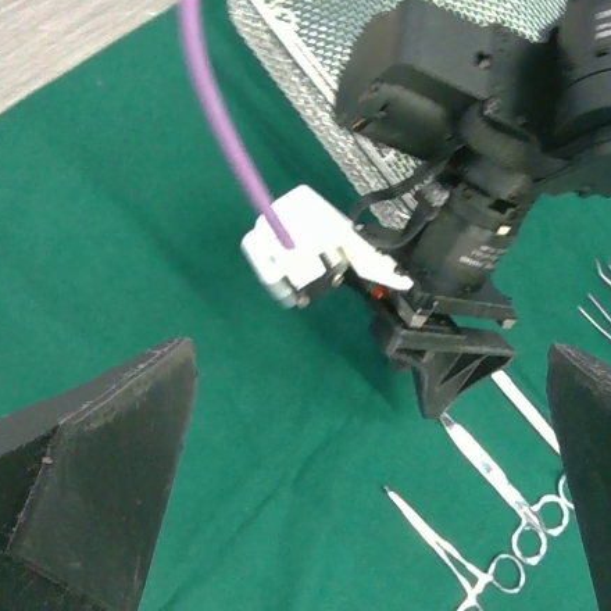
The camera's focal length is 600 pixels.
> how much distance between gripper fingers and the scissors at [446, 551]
324mm.
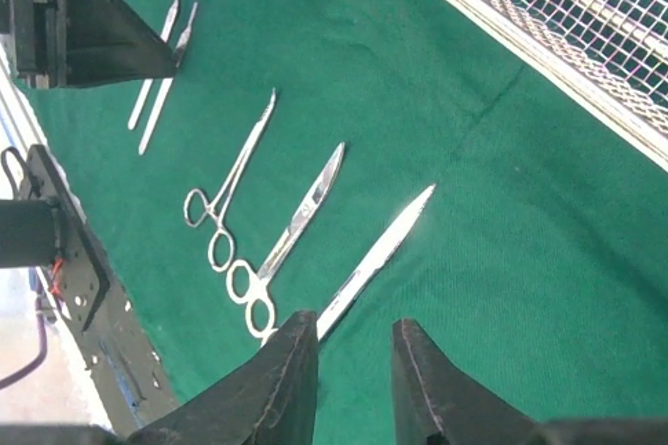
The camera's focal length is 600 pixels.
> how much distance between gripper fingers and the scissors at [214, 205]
268mm.
